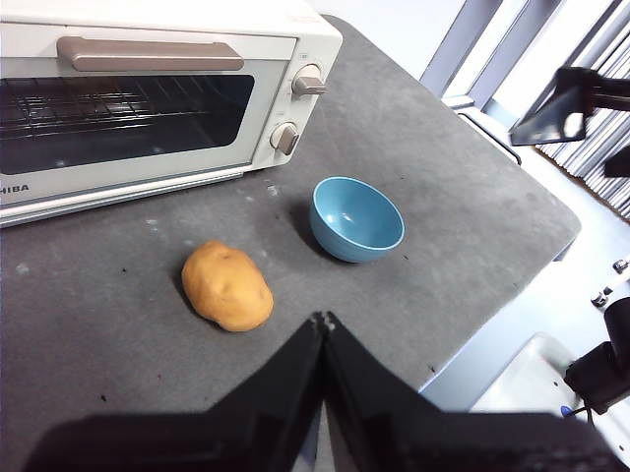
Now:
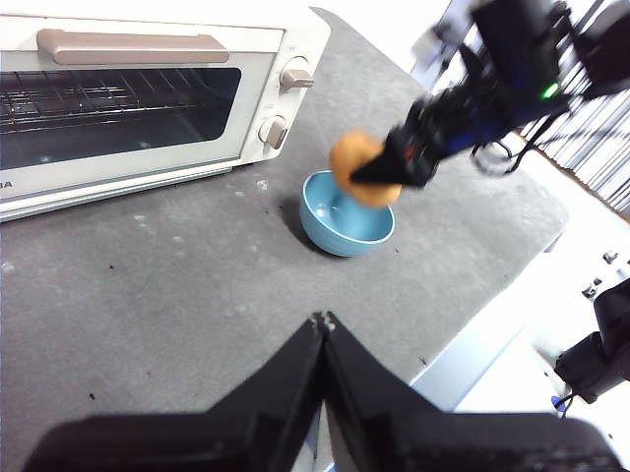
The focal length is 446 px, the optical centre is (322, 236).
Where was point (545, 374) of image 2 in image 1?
[555, 383]
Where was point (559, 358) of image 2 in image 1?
[569, 367]
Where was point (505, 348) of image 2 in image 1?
[514, 357]
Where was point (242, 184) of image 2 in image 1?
[253, 189]
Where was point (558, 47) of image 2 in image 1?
moved
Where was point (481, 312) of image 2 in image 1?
[491, 320]
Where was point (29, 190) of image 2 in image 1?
[44, 193]
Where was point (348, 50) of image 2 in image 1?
[359, 58]
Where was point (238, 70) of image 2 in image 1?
[252, 77]
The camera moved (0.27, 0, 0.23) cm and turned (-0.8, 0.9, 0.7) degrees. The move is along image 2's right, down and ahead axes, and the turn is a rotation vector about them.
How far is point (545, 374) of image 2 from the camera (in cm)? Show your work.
Match in image 1: (555, 383)
Lens distortion: small
Without the rotation = (555, 383) rotated by (0.8, -0.9, -0.7) degrees = (547, 372)
Shift in x = 547 - 545 = 2 px, too small to triangulate
Depth ≈ 54.2 cm
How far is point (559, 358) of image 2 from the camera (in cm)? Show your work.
Match in image 1: (569, 367)
Lens distortion: small
Without the rotation = (569, 367) rotated by (0.8, -0.9, -0.7) degrees = (560, 356)
Shift in y = 356 - 358 = -2 px, too small to triangulate
Depth ≈ 56.4 cm
